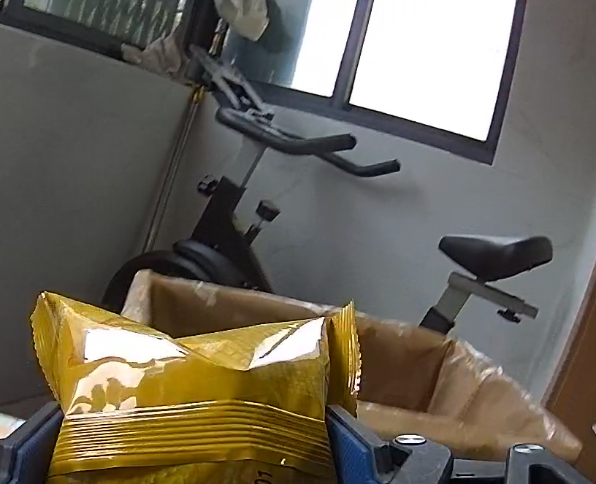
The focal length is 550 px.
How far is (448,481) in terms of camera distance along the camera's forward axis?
3.66 inches

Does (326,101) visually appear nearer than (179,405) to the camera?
No

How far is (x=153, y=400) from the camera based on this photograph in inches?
4.34

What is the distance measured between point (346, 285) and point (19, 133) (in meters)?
0.944

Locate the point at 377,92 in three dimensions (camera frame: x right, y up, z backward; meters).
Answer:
(0.256, 0.462, -1.655)

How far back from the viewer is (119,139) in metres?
1.469

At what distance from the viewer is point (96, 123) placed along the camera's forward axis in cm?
137.7

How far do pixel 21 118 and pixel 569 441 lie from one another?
1244 millimetres

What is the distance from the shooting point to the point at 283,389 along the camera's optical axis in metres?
0.124

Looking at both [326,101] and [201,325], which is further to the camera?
[326,101]

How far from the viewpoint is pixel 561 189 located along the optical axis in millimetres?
1274

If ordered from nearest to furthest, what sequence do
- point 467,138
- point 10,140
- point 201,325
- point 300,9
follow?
point 201,325 < point 10,140 < point 467,138 < point 300,9

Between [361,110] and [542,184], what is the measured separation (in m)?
0.610

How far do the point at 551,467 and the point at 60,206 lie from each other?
4.699ft

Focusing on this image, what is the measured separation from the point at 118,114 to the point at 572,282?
1.277 meters

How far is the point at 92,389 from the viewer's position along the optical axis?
0.370 feet

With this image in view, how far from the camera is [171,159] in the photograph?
1.690 m

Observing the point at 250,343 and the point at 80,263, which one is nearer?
the point at 250,343

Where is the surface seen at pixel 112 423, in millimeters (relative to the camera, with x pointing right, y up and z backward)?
(-38, -38, -105)

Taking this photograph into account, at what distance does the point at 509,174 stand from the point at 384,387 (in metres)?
1.014

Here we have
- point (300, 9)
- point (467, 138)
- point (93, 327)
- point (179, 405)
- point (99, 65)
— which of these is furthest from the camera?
point (300, 9)

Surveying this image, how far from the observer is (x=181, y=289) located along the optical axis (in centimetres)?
44.8

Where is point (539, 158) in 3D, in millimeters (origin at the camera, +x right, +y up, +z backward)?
(626, 219, -1304)
